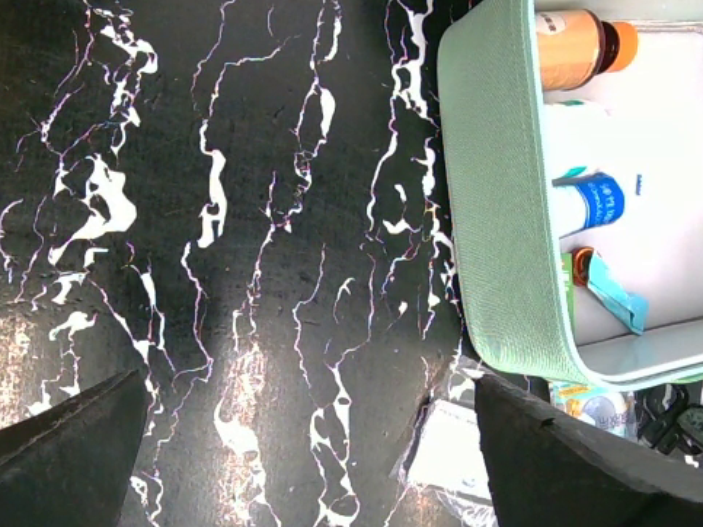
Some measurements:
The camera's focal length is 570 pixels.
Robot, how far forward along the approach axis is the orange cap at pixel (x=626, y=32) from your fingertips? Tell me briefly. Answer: That'd be 262 mm.
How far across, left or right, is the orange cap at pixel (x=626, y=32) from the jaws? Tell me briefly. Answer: Around 187 mm to the right.
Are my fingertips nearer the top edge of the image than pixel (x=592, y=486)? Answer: Yes.
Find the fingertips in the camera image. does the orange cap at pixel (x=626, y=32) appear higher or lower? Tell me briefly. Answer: The orange cap at pixel (x=626, y=32) is higher in the camera image.
